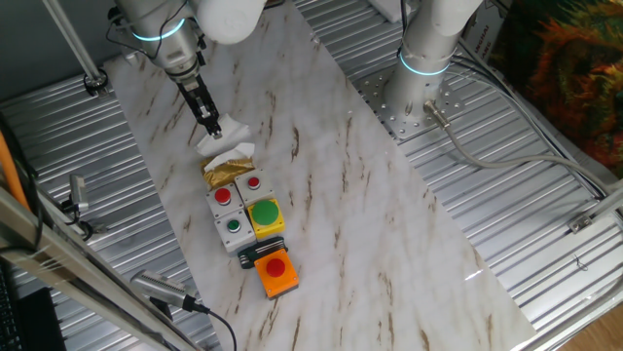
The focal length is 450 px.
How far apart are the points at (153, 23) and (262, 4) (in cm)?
20.1
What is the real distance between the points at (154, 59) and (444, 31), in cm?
60.4
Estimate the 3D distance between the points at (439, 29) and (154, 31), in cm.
58.2
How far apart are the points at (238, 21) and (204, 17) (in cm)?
5.2
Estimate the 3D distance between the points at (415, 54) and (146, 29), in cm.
59.7
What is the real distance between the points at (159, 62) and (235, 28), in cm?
21.3
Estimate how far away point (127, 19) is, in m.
0.764
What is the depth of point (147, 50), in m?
0.821
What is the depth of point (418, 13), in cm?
98.6
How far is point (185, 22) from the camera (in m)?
0.819
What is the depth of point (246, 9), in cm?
69.4
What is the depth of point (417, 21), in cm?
99.5
